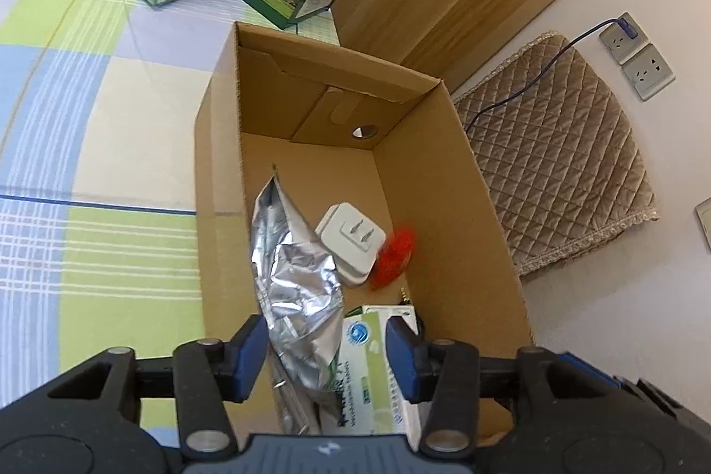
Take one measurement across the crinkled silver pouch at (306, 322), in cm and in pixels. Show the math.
True span ≈ 16.7 cm
Opposite edges: (271, 179), (328, 407)
Span in pixels = √((328 − 271)² + (407 − 179)²) = 235 px
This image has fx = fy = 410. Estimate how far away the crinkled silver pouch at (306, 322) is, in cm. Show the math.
Distance = focal length × true span / span in pixels = 410 × 16.7 / 235 = 29.1 cm
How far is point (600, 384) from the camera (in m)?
0.070
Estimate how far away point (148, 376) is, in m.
0.090
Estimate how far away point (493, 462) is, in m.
0.052
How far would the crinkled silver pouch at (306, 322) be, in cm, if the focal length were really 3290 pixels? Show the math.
Distance = focal length × true span / span in pixels = 3290 × 16.7 / 235 = 233.8 cm
